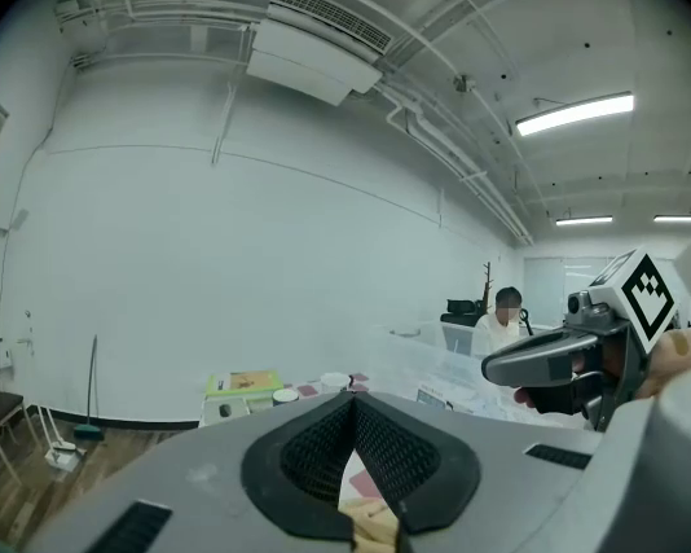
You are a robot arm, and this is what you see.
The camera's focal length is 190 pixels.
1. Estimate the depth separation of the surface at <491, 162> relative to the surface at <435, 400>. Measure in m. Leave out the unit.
2.23
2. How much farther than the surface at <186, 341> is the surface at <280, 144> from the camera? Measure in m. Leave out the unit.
0.38
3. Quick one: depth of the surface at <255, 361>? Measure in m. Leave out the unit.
1.32
